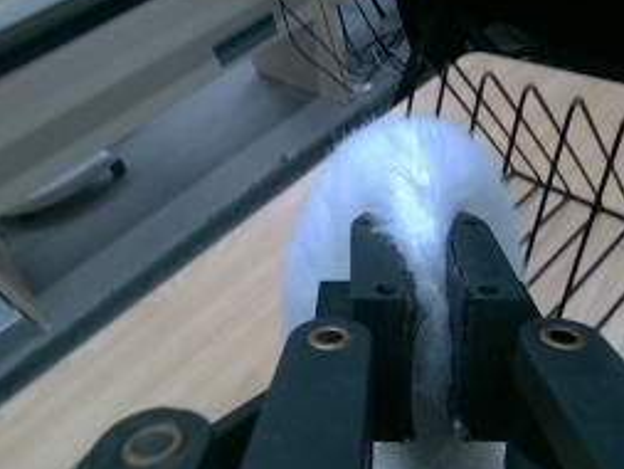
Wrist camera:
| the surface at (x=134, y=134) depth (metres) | 2.10 |
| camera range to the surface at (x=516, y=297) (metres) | 0.07 |
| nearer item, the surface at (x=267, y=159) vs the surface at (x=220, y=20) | surface at (x=220, y=20) |
